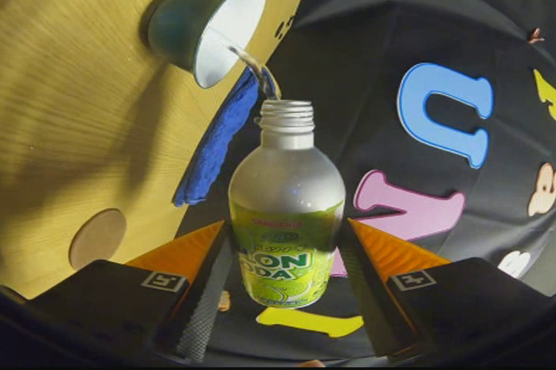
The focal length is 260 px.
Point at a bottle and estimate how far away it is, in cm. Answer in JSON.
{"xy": [286, 188], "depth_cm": 11.4}
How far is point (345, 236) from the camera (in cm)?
13.0
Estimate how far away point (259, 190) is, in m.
0.116
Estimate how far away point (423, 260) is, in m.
0.090
